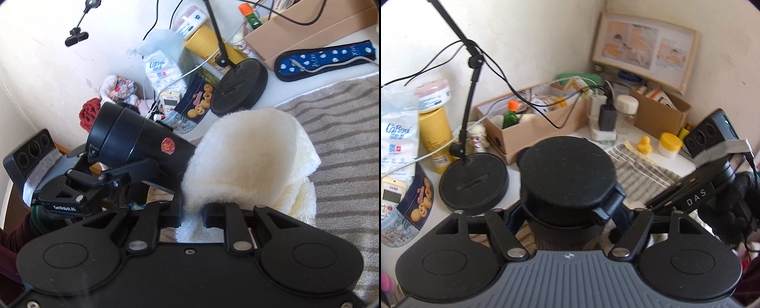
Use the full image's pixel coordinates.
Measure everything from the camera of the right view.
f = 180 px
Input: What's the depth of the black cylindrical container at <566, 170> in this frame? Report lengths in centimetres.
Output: Approximately 9 cm.
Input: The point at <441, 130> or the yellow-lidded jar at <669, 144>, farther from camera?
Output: The yellow-lidded jar at <669, 144>.
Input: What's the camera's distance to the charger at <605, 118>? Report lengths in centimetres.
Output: Approximately 45 cm.
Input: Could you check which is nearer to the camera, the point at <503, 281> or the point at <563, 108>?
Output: The point at <503, 281>.
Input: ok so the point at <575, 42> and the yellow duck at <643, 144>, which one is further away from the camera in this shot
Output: The point at <575, 42>.
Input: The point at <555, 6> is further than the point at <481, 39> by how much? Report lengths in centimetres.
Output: Approximately 7 cm.
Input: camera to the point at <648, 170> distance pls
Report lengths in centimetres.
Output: Approximately 39 cm.
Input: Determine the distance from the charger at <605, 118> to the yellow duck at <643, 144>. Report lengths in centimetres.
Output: Approximately 12 cm.
